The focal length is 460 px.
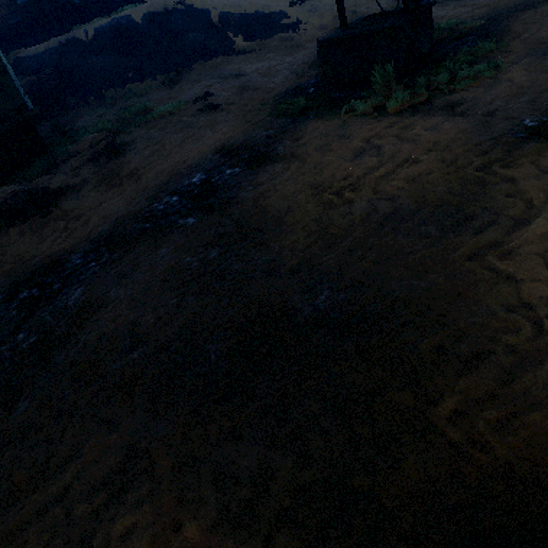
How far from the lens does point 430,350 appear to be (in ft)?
8.94

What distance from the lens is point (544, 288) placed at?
2.86 metres

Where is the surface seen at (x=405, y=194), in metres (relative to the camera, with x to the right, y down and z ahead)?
(1.22, -0.75, 4.43)

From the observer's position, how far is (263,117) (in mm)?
8404

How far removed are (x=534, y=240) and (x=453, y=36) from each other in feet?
24.6

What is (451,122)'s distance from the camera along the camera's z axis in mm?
5546

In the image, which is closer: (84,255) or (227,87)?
(84,255)

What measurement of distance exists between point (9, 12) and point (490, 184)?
2532 centimetres

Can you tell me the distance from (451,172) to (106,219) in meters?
4.55

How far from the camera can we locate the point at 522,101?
5.34 metres

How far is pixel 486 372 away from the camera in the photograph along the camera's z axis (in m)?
2.48

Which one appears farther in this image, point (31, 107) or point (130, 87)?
point (130, 87)

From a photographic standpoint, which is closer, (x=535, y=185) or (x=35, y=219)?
(x=535, y=185)

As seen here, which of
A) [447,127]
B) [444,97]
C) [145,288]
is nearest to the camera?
[145,288]

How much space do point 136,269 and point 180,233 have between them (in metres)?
0.71

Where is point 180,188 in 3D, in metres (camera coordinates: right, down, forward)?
(-1.37, -1.23, 6.64)

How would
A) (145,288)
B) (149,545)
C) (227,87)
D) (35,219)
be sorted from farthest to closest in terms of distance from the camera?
1. (227,87)
2. (35,219)
3. (145,288)
4. (149,545)

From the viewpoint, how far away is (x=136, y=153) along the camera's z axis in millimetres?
9009

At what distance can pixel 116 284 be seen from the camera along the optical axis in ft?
15.6

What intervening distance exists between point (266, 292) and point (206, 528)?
1.96m

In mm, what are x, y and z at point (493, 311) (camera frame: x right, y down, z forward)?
(1317, 228, 2853)

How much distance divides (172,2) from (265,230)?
51.6 feet

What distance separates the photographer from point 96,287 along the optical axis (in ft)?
15.9
